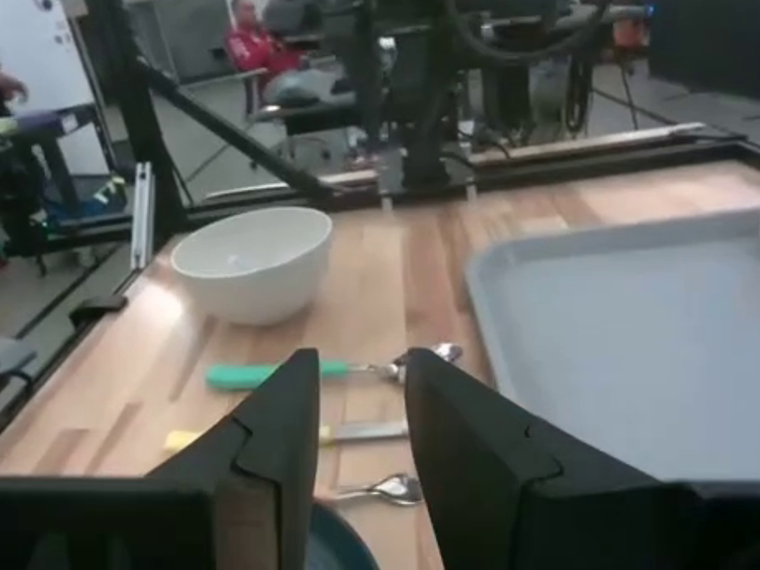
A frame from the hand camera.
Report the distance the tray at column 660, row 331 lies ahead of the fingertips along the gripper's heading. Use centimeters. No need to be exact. 25cm
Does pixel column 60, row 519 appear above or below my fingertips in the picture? below
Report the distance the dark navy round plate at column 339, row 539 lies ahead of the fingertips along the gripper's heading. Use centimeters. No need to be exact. 9cm
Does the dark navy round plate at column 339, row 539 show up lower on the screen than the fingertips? yes
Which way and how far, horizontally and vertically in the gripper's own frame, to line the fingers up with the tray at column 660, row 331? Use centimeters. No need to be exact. right by 24cm and down by 12cm
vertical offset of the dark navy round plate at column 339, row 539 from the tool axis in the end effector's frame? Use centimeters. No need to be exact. down by 15cm
